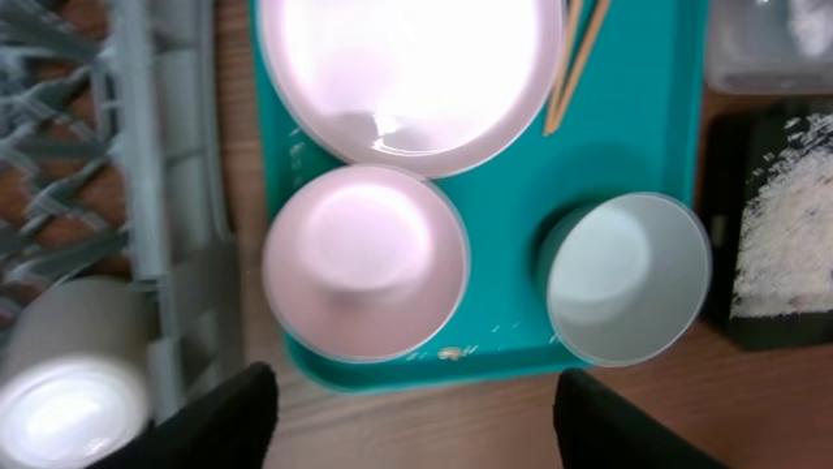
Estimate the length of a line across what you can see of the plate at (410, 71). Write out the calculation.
Actual size ≈ 16.9 cm
Edges: (276, 89), (547, 89)
Size in the image = 547 − 276 = 271 px
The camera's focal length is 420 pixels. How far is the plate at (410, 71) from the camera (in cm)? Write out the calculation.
Distance from the camera = focal length × actual size ÷ size in the image = 420 × 16.9 ÷ 271 = 26.2 cm
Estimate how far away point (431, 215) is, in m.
0.266
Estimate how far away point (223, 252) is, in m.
0.247
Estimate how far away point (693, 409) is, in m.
0.376
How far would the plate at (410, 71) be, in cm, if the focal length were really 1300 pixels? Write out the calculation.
Distance from the camera = focal length × actual size ÷ size in the image = 1300 × 16.9 ÷ 271 = 81.1 cm
